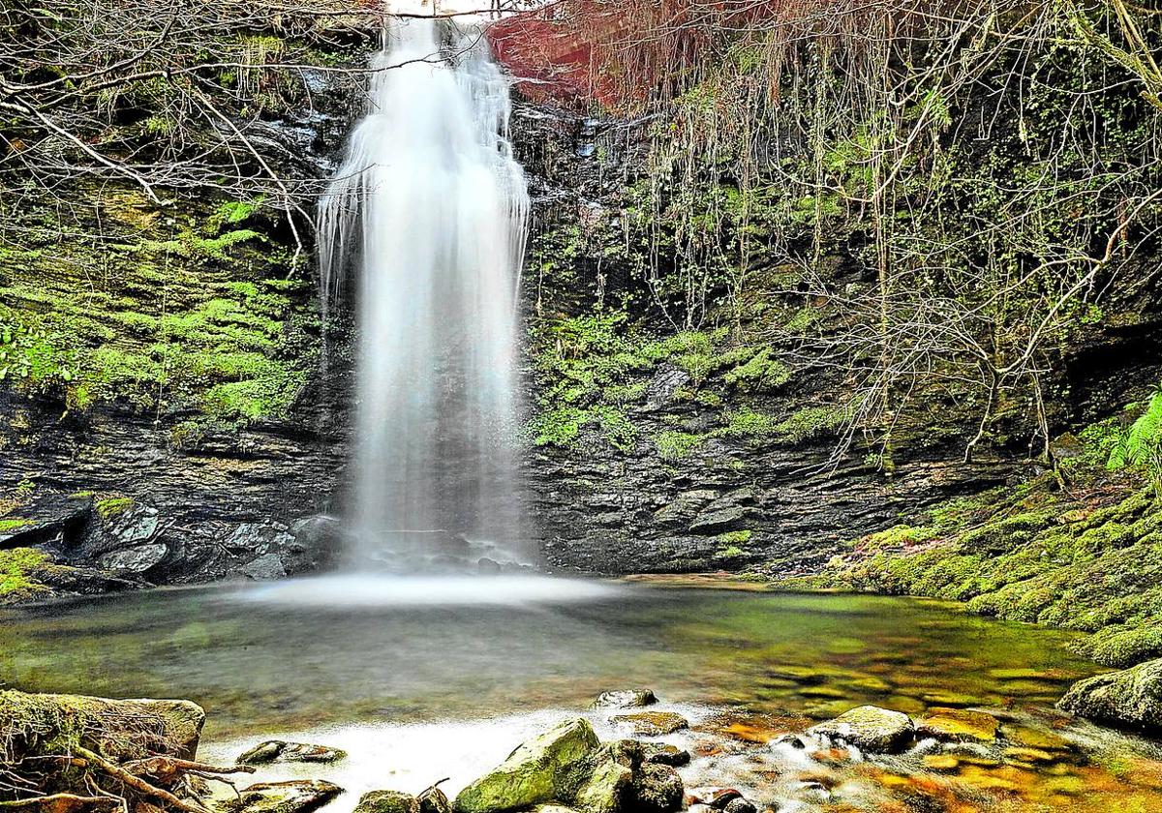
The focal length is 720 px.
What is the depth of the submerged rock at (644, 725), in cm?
312.1
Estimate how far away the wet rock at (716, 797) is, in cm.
232.8
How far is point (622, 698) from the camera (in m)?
3.447
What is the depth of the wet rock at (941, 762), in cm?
261.7
